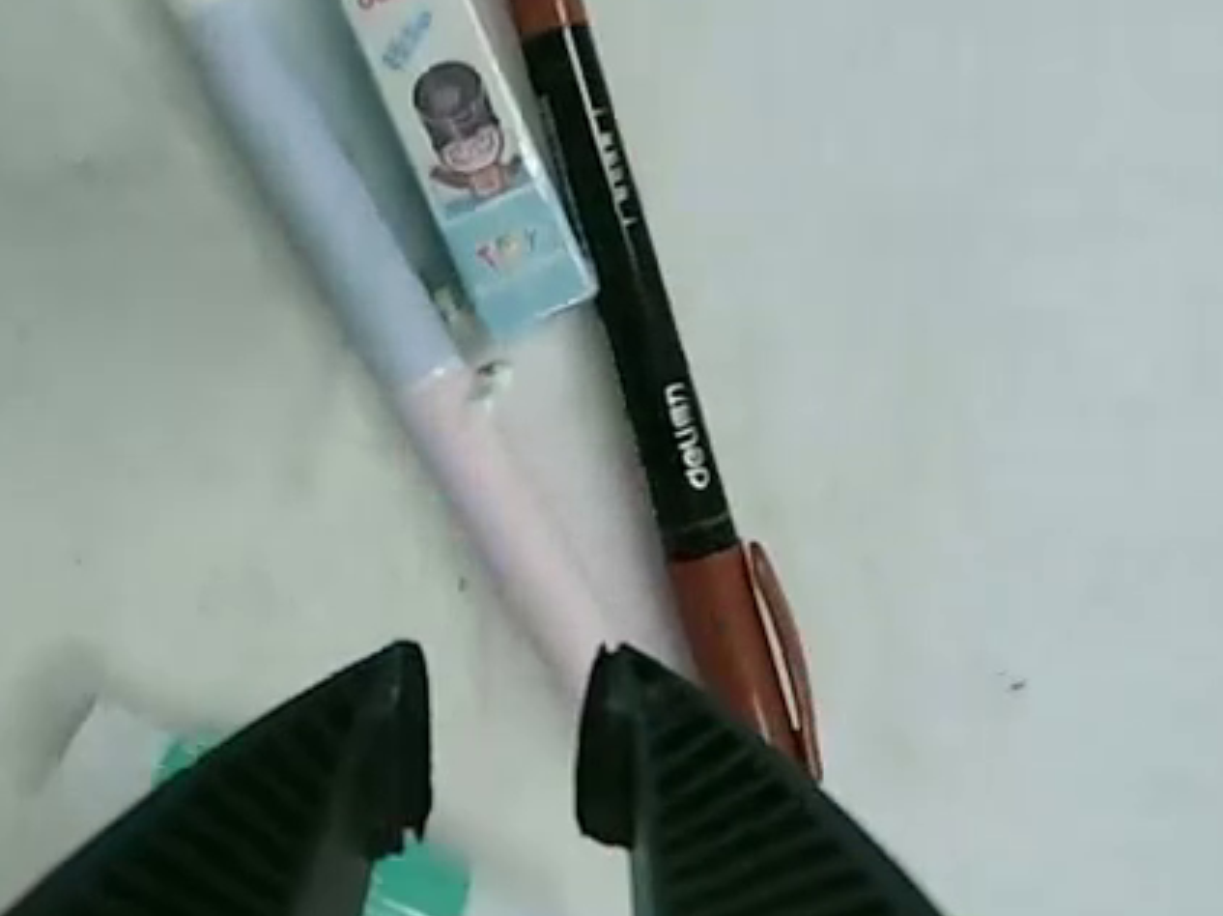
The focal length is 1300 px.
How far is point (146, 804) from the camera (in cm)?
10.8
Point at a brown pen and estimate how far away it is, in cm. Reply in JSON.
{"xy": [639, 288], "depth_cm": 18.4}
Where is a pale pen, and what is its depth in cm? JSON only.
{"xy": [346, 276], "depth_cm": 18.5}
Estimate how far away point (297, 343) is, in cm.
19.0
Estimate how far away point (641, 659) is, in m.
0.131
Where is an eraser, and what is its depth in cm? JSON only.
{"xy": [450, 100], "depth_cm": 18.0}
